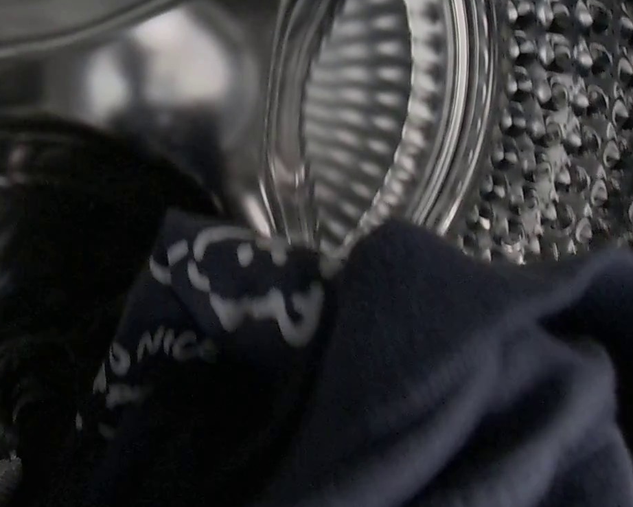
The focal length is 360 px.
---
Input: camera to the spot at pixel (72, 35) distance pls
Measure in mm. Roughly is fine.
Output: 114mm
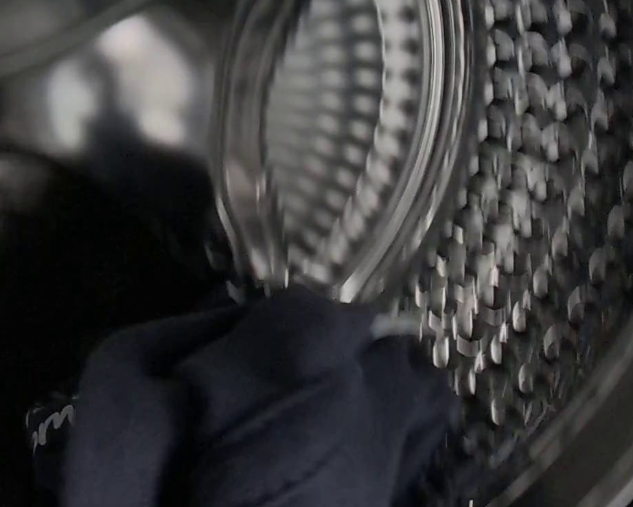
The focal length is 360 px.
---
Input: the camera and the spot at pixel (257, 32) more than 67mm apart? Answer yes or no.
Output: yes
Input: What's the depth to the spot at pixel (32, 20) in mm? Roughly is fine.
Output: 102mm
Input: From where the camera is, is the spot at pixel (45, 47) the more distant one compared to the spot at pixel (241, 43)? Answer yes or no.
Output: no
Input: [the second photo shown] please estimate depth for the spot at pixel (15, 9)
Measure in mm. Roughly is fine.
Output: 96mm
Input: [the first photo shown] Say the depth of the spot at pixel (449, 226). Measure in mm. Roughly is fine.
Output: 308mm
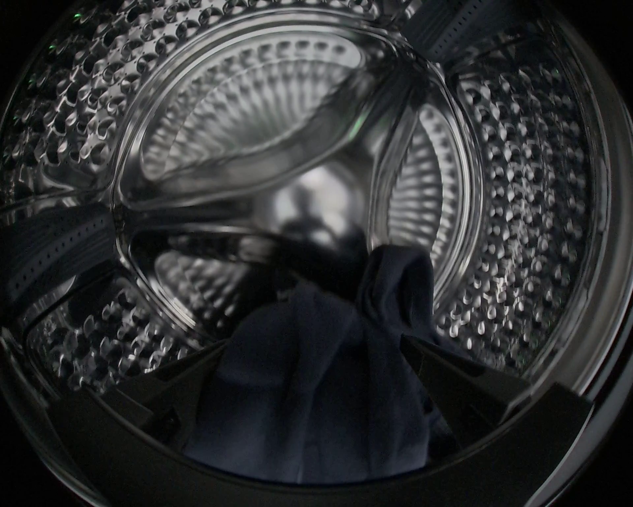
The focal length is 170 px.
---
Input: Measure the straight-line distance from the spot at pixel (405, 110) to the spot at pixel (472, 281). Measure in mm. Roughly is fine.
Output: 236mm
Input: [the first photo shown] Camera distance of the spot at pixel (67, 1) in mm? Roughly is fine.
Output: 108mm
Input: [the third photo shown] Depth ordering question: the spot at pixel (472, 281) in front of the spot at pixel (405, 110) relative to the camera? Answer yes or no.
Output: no
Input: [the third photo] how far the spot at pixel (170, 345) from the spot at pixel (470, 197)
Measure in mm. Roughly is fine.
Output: 464mm
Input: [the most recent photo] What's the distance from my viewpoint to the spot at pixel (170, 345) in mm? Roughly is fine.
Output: 159mm
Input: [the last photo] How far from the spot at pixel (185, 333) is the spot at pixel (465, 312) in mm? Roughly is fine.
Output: 383mm
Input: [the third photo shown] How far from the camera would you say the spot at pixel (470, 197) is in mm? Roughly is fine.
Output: 195mm
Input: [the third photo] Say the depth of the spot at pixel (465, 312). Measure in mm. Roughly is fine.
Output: 183mm
